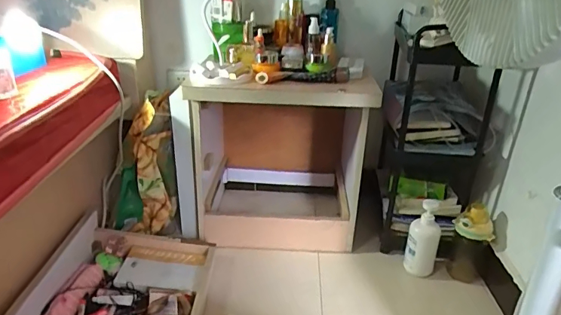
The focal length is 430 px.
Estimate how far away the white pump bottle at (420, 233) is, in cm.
105.3
